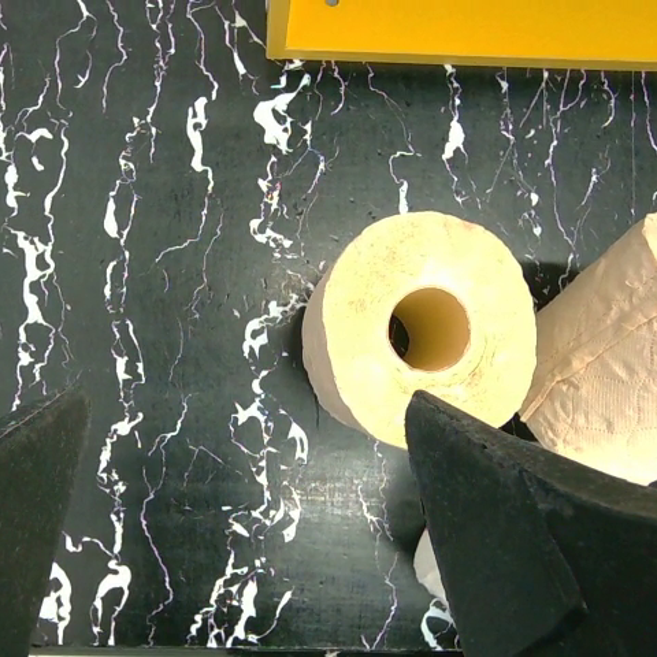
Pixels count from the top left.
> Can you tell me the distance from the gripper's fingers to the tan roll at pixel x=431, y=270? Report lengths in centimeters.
around 14.5 cm
